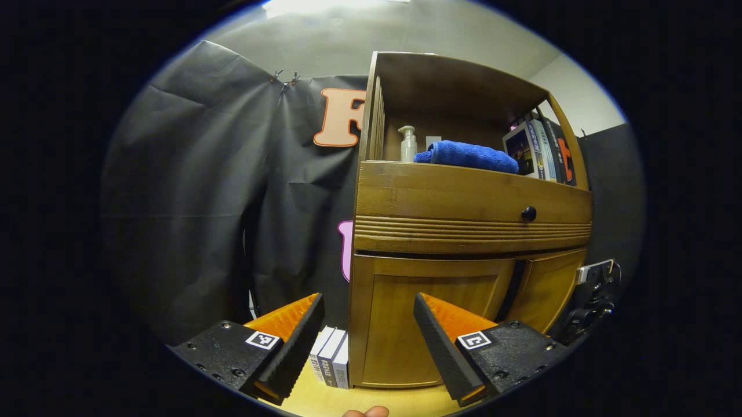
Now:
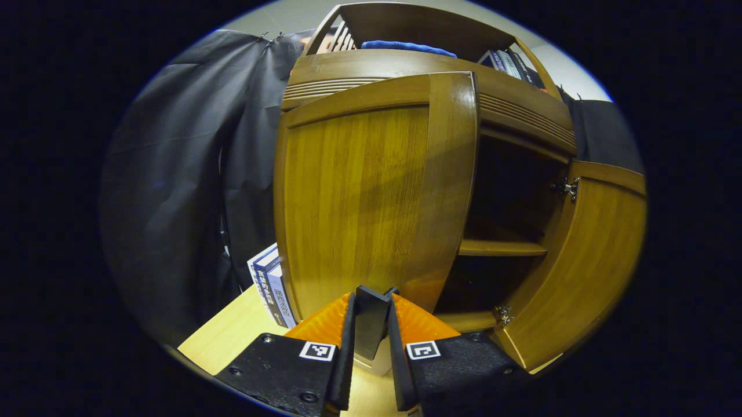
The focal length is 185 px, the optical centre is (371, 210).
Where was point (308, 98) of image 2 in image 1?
[390, 240]
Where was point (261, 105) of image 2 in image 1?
[284, 179]
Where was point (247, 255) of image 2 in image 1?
hidden
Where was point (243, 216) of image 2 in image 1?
[274, 299]
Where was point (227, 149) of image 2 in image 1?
[252, 230]
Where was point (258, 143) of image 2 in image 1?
[287, 226]
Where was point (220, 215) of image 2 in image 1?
[249, 296]
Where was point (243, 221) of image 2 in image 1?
[274, 303]
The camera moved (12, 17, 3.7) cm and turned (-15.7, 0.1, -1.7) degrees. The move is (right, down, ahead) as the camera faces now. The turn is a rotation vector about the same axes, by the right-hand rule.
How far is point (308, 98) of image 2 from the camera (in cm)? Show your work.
Same point in image 1: (390, 240)
Lens distortion: too large to triangulate
Depth ≈ 21.7 cm
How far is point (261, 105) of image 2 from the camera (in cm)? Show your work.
Same point in image 1: (284, 179)
Lens distortion: too large to triangulate
Depth ≈ 49.9 cm
